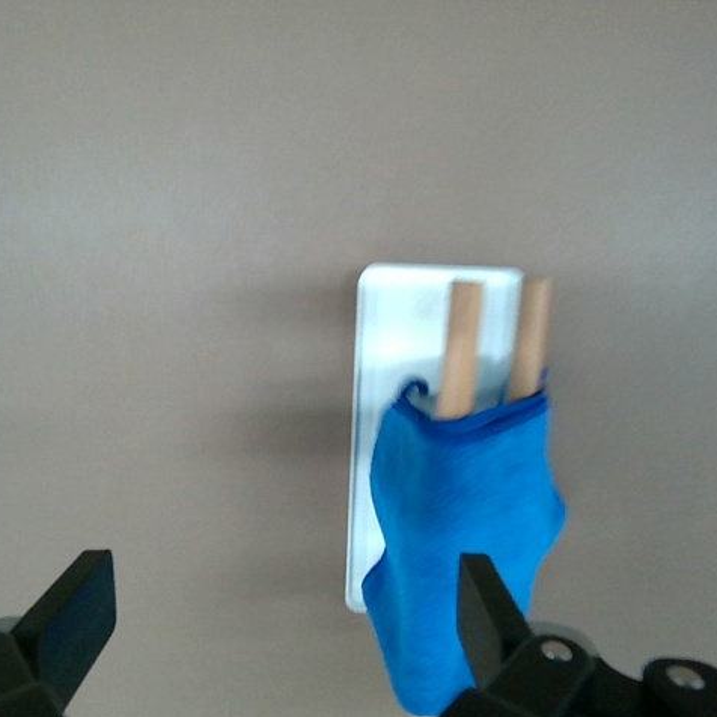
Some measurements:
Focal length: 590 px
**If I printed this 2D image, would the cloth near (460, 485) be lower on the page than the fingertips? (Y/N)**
N

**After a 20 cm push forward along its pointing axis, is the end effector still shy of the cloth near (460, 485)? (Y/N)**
N

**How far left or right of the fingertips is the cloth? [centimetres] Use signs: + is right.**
+7.3

